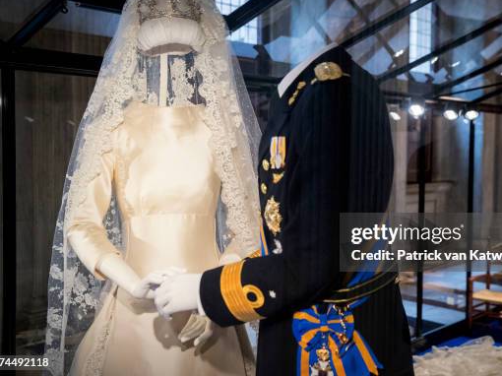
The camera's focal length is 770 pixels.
**What's the z-distance of the lace veil at pixel (107, 117) from the camera (meters)? Leave out the unit.**
2.34

**Determine whether the breast star badge at pixel (273, 216) is positioned farther from the camera than the white glove at pixel (132, 278). Yes or no?**
No.

**Camera distance of the uniform sleeve at pixel (298, 231) (meters)? Leave out the unit.**
1.78

**Of pixel (322, 236) and pixel (184, 31), which is a longer way from the camera?**
pixel (184, 31)

**What's the camera depth reading for pixel (209, 58) (meters)? Leave out the unit.**
2.39

**How far would I have to move to get from the uniform sleeve at pixel (298, 231) to the white glove at pixel (132, 278) in a straight line (meters)? Leave out the unit.**
0.61

**How far would I have to move to get from the breast star badge at pixel (273, 216) to the lace veil at pixel (107, 117) in a straight line (meters)? Leave out the unit.**
0.75

